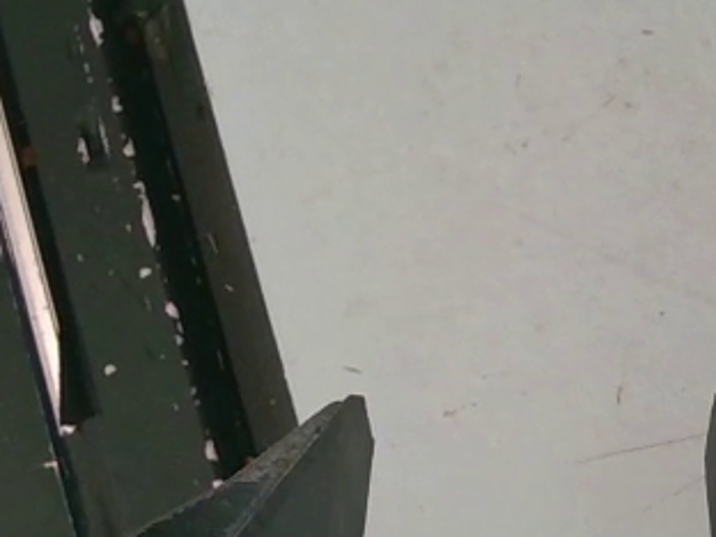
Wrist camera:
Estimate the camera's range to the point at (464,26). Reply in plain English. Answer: 13.8 inches, roughly.
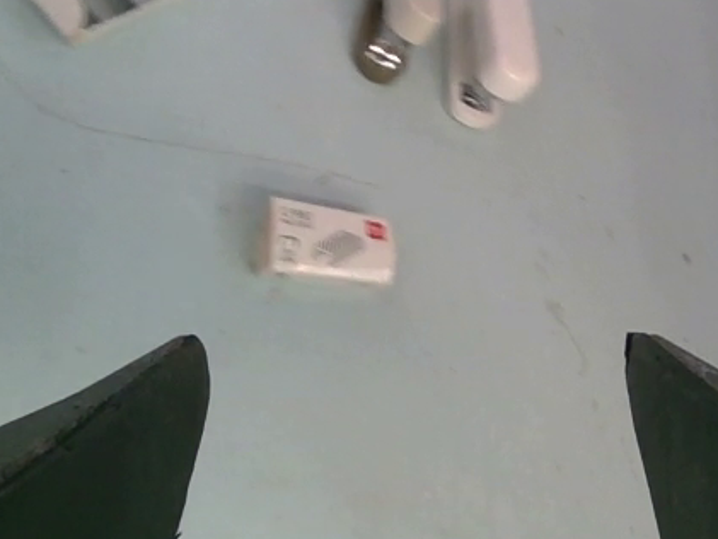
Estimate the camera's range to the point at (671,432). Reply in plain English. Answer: 4.6 inches, roughly.
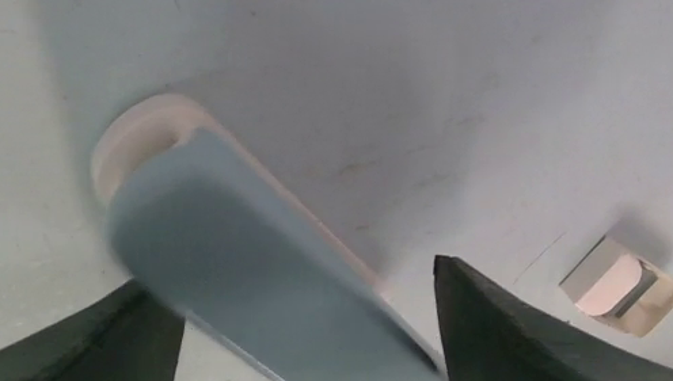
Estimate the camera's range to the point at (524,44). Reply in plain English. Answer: 6.5 inches, roughly.
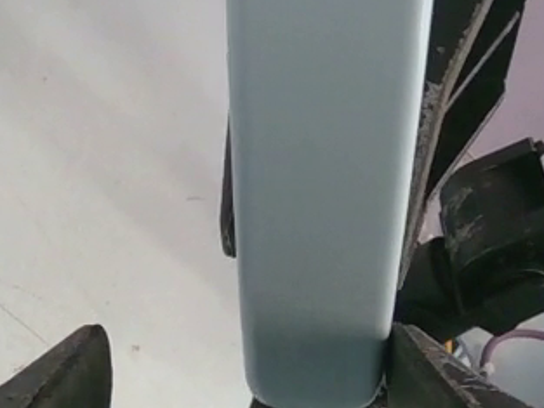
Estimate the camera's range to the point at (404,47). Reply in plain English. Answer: 3.9 inches, roughly.
